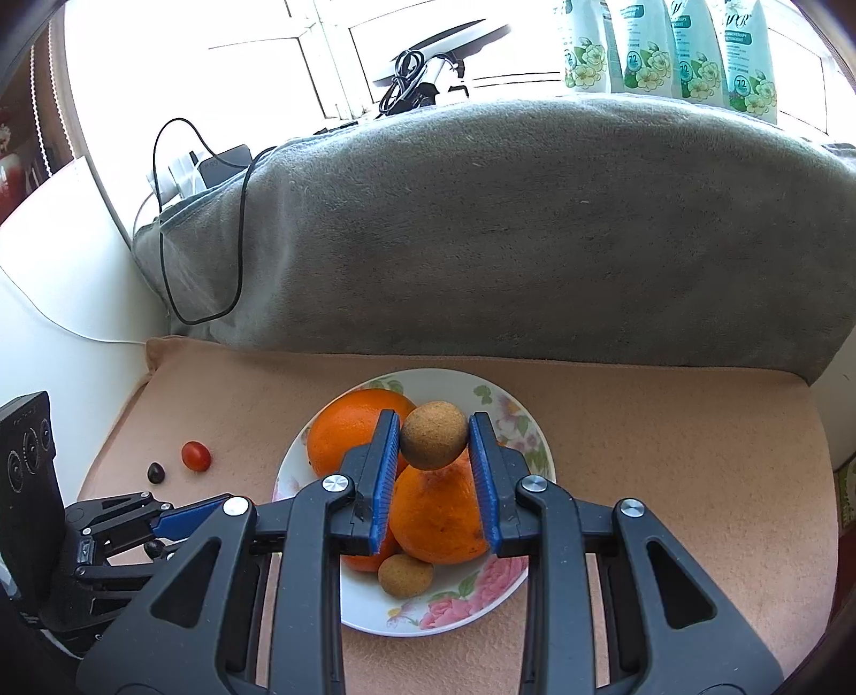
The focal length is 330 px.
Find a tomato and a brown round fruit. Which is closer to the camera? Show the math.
Tomato: pixel (194, 454), depth ~ 24.1 cm
Brown round fruit: pixel (432, 440), depth ~ 10.8 cm
Comparison: 10.8 < 24.1
Answer: brown round fruit
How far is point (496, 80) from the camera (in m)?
0.670
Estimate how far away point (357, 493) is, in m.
0.076
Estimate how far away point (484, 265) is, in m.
0.182
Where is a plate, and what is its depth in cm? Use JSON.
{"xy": [461, 592], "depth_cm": 13.0}
